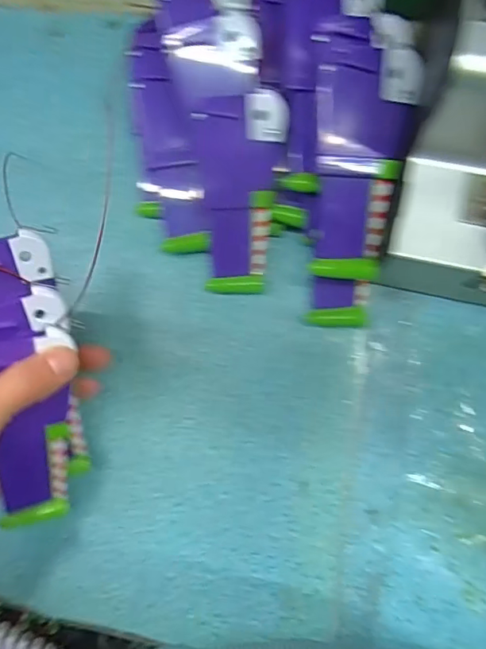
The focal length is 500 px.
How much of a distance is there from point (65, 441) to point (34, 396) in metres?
0.058

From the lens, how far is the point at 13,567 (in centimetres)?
33.9

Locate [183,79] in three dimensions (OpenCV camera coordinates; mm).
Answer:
(-36, -145, 299)

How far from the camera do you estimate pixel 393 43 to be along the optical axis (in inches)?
10.64

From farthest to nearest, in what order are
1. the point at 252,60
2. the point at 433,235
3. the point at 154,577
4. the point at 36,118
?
the point at 36,118 > the point at 154,577 > the point at 252,60 > the point at 433,235

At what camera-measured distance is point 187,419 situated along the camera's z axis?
0.338m

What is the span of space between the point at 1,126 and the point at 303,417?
310 mm

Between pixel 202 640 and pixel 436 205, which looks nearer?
pixel 436 205

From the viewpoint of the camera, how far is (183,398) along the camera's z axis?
340 mm

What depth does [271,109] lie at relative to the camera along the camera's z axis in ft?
0.961

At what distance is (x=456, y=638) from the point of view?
302 mm

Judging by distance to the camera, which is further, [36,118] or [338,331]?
[36,118]

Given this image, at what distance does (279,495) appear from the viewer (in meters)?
0.324

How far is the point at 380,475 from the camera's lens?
319 mm

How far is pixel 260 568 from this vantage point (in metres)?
0.323

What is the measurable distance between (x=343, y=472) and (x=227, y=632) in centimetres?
12.6

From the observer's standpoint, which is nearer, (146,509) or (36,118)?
(146,509)

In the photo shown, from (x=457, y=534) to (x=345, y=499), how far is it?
70mm

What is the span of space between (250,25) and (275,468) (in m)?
0.269

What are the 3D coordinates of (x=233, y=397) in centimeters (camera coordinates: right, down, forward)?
(-0.6, 4.8, 33.6)

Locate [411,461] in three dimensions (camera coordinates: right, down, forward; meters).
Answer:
(0.107, 0.087, 0.319)

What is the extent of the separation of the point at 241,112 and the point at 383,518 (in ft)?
0.859

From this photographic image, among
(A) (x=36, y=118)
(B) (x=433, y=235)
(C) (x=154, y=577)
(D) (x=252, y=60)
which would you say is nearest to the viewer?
(B) (x=433, y=235)
